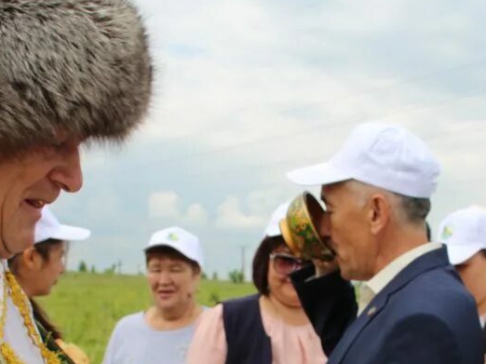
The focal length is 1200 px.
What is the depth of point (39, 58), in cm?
127.9
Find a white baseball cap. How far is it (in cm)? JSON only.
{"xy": [378, 162], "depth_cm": 202.6}
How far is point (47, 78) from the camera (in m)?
1.284
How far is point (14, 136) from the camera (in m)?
1.290
